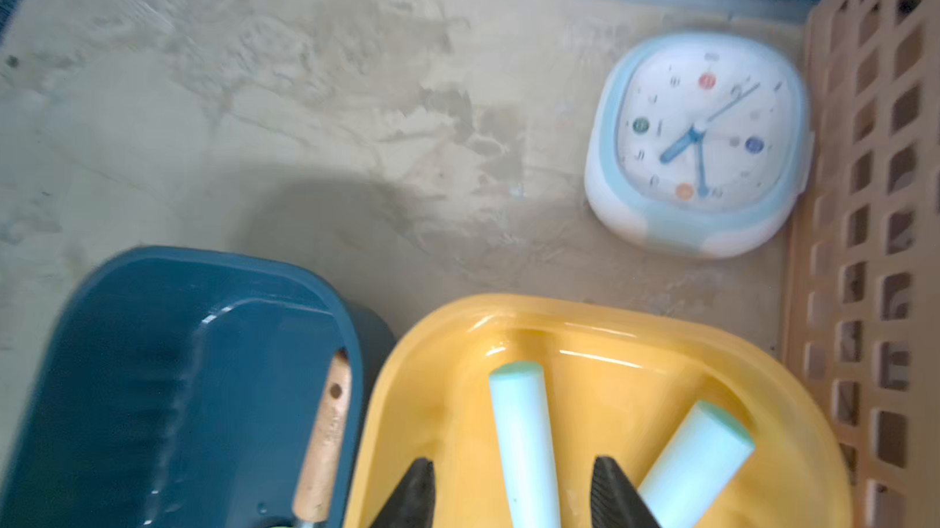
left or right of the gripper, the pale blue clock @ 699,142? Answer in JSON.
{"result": "right"}

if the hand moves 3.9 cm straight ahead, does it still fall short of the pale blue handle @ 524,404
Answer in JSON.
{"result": true}

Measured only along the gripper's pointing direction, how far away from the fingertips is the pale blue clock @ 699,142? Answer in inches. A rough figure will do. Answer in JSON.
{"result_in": 5}

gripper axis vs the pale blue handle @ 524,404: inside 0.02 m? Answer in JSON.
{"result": false}

